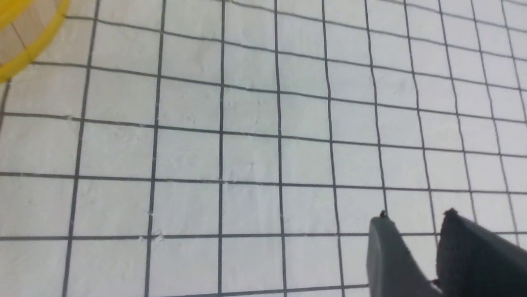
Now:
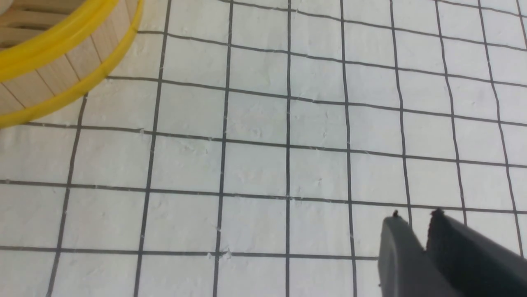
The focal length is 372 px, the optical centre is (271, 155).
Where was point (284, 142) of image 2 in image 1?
[217, 128]
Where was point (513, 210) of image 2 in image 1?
[427, 188]
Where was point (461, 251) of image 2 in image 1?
on the gripper
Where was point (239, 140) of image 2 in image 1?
[171, 127]
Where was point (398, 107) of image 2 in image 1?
[326, 96]
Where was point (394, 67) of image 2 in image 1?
[324, 58]
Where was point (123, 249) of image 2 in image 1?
[51, 235]
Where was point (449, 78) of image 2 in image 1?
[374, 69]
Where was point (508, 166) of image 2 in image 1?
[424, 149]
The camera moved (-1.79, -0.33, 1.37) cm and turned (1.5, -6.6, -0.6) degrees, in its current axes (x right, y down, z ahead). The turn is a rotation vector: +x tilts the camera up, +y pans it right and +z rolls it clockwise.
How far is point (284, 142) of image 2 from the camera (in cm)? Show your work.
Same point in image 1: (217, 128)
Lens distortion: small
With the camera's turn undone = (217, 128) rotated by (-1.5, 6.6, 0.6) degrees = (261, 138)
Parallax in x = 261 − 284 = -23 px
Pixels from centre = 261 − 271 = -10 px
Depth = (focal length × move right − pixels from centre × move ahead) / parallax = (372 × (-1.79) − (-10) × 1.37) / (-23) = (-665.88 − (-13.7)) / (-23) = -652.18 / (-23) = 28.4 cm
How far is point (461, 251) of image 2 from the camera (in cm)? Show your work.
Same point in image 1: it moves with the camera, so can't triangulate
Estimated depth ≈ 8.9 cm
